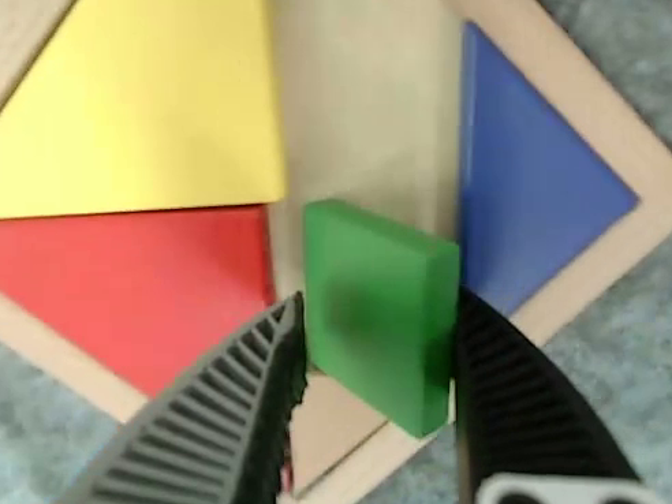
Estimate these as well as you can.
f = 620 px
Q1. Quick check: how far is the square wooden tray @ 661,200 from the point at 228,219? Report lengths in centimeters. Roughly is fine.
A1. Around 8 centimeters, point to point.

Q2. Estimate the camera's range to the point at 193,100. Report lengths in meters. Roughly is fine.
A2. Estimated at 0.11 meters.

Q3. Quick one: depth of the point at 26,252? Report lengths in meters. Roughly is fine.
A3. Roughly 0.12 meters.

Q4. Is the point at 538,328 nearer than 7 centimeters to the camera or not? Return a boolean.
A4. false

